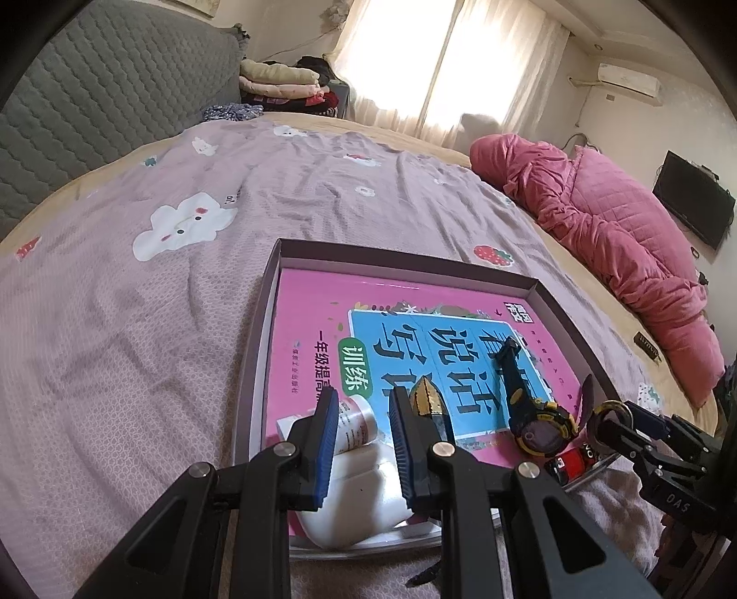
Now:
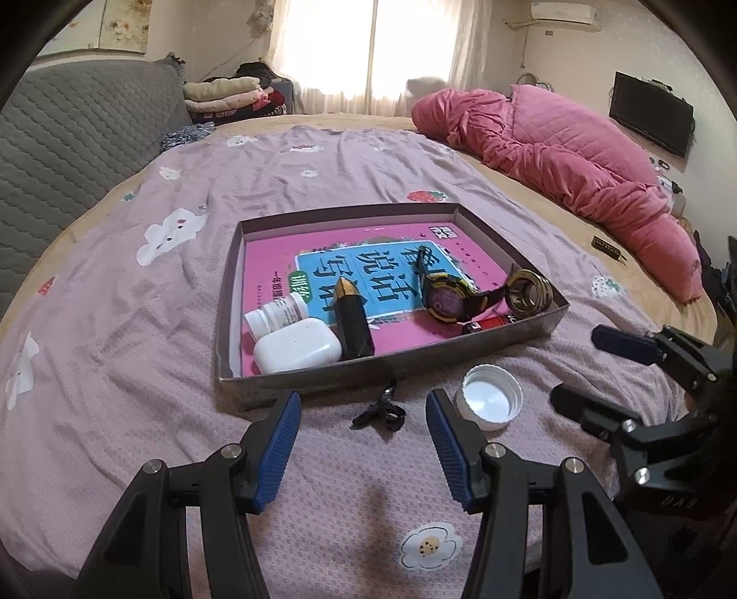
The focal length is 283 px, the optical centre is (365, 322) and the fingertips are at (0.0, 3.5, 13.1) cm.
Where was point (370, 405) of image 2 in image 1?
[434, 563]
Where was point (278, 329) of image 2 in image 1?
[334, 456]
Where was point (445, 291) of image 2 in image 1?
[549, 426]
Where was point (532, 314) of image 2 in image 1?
[612, 451]
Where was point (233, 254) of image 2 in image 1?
[265, 288]
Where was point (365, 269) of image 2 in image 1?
[441, 356]
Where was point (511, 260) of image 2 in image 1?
[588, 369]
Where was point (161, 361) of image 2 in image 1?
[135, 433]
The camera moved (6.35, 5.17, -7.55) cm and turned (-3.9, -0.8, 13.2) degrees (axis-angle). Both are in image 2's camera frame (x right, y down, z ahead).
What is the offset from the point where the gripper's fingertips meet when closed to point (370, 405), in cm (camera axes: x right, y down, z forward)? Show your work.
Match in image 1: (434, 563)
Lens distortion: too large to triangulate
Depth ≈ 18.9 cm
Right of the camera ≈ 0.4 cm
Down from the camera ≈ 5.7 cm
From the fingertips = (right, down, depth) - fingertips = (0.4, 5.7, 18.9) - (0.0, 3.5, 13.1) = (0.4, 2.2, 5.8) cm
Between the fingers? no
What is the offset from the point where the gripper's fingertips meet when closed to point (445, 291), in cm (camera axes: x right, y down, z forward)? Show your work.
Match in image 1: (549, 426)
Lens distortion: too large to triangulate
Depth ≈ 22.0 cm
Right of the camera ≈ 6.4 cm
Down from the camera ≈ -2.4 cm
From the fingertips = (right, down, depth) - fingertips = (6.4, -2.4, 22.0) - (0.0, 3.5, 13.1) = (6.4, -5.9, 8.9) cm
Between the fingers? no
